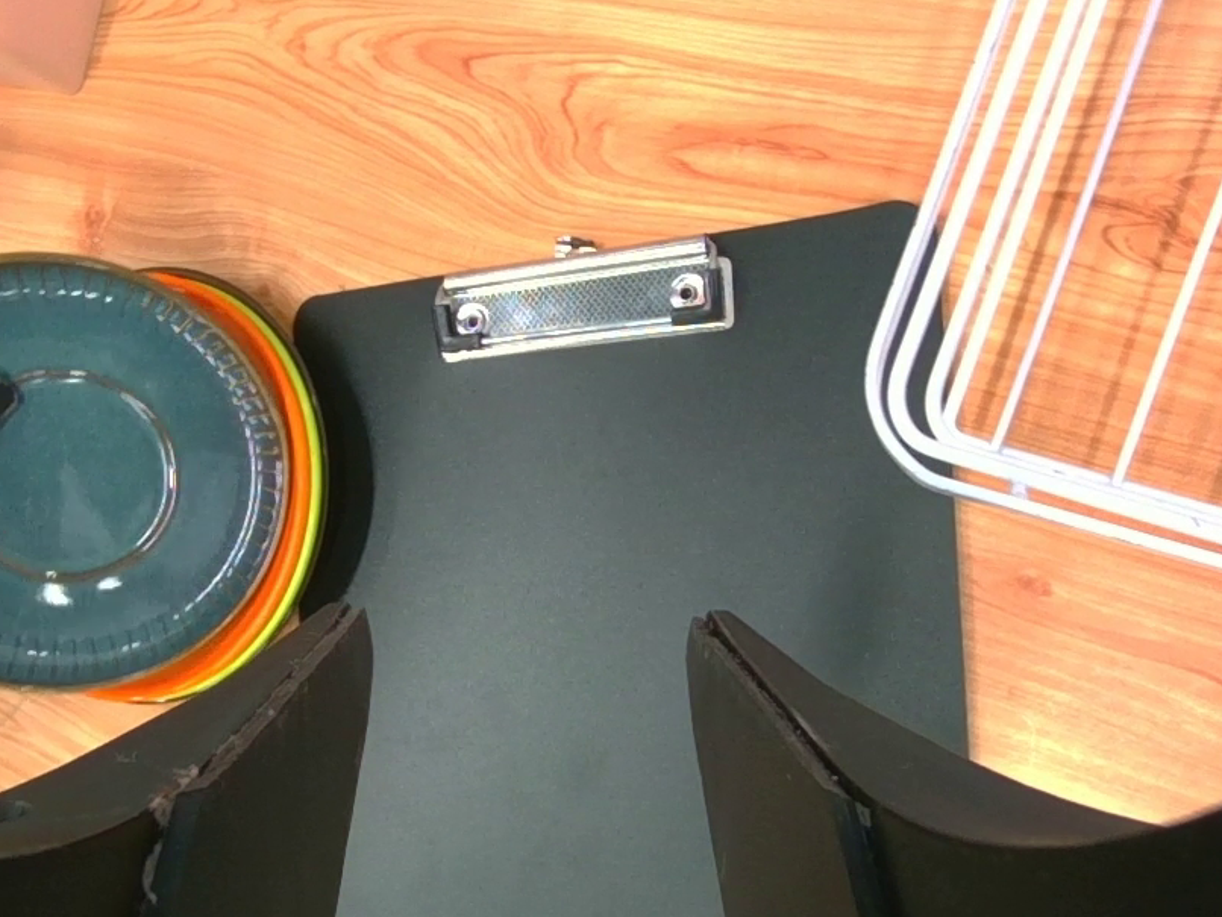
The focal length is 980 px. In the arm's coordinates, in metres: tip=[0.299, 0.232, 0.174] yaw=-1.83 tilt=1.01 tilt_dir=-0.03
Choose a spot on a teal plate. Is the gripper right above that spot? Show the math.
Teal plate: pixel (78, 499)
Spot straight below the gripper: (709, 617)
Offset right in the picture ≈ -0.186 m
Offset up in the picture ≈ 0.039 m
Picture right, in the arm's axes = (cos(yaw), sin(yaw)) = (cos(-1.83), sin(-1.83)) = (-0.256, -0.967)
Picture up, in the arm's axes = (-sin(yaw), cos(yaw)) = (0.967, -0.256)
Move = offset right × picture right + offset up × picture up = -0.186 × (-0.256, -0.967) + 0.039 × (0.967, -0.256) = (0.085, 0.170) m
Target = tip + move = (0.299, 0.232) + (0.085, 0.170) = (0.384, 0.402) m
Length of the move = √(0.085² + 0.170²) = 0.190 m
Lined up (within 0.02 m)? 0.190 ≥ 0.02, so no
